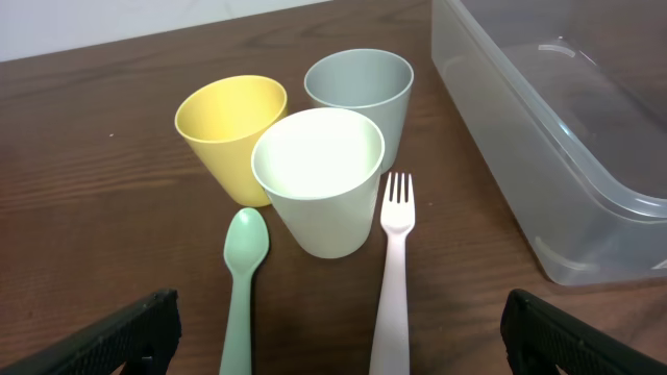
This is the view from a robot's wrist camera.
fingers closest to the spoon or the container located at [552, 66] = spoon
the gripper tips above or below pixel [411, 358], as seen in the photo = above
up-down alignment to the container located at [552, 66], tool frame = 31 mm up
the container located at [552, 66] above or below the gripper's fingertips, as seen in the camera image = above
